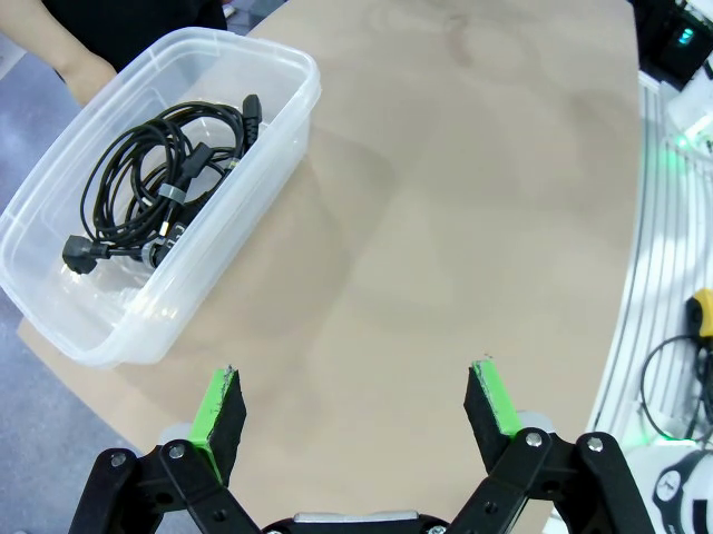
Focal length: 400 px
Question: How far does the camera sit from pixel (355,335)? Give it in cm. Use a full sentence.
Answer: The estimated depth of pixel (355,335) from the camera is 36.2 cm.

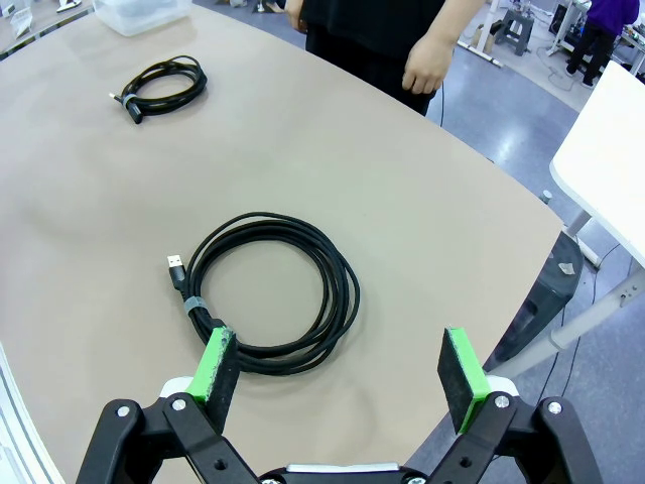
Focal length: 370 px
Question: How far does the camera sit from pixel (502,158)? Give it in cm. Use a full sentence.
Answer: The estimated depth of pixel (502,158) from the camera is 182.9 cm.

